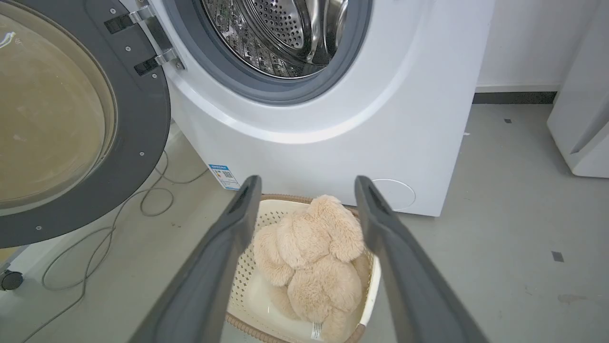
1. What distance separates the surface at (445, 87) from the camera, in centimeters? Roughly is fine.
I'd estimate 32 cm.
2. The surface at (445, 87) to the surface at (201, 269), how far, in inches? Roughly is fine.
Around 14 in, point to point.
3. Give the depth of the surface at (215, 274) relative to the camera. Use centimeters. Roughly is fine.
7 cm from the camera.
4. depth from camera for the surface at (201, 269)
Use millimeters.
The camera is 65 mm from the surface at (201, 269).
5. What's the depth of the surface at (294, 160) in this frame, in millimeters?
About 532 mm.
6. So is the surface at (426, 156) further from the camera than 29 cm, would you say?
yes
